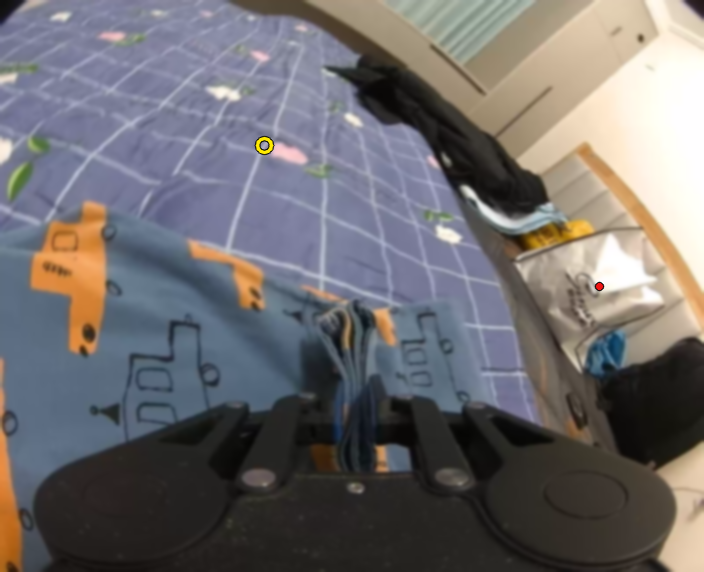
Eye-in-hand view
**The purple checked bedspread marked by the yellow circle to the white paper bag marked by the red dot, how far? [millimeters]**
about 710 mm

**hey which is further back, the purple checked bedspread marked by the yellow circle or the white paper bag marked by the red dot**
the white paper bag

